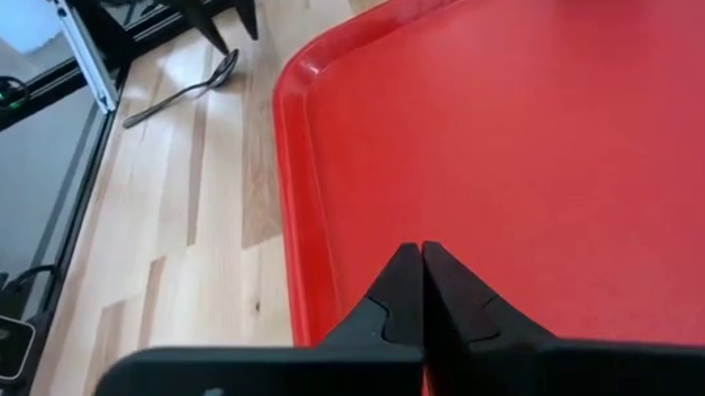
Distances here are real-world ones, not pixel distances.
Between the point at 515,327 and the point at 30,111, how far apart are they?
790 millimetres

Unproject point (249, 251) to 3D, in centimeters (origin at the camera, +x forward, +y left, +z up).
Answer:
(31.1, 7.5, -3.9)

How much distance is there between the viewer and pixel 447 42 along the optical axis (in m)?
0.347

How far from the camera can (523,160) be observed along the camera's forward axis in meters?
0.255

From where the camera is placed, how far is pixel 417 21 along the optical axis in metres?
0.380

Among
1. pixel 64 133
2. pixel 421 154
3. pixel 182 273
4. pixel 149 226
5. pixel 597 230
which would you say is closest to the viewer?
pixel 597 230

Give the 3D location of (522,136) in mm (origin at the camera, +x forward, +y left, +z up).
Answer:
(265, -109, 39)

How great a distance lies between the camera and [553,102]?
26.9 centimetres

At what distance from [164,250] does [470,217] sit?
0.813 feet

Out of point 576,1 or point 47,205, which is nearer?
point 576,1

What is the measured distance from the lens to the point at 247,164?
369 mm

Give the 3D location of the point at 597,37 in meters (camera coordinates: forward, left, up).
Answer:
(0.284, -0.170, 0.112)

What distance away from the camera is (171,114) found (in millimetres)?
474

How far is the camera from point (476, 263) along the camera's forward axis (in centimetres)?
23.3

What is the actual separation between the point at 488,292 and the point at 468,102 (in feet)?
0.817

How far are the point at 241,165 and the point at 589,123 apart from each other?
0.271 m

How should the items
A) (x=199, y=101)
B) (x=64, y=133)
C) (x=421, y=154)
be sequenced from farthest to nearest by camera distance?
(x=64, y=133), (x=199, y=101), (x=421, y=154)

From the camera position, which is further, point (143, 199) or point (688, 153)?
point (143, 199)

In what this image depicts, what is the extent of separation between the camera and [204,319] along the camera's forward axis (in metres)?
0.294

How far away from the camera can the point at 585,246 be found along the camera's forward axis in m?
0.212

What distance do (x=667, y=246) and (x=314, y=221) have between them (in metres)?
0.201

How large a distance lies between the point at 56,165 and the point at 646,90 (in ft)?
2.015
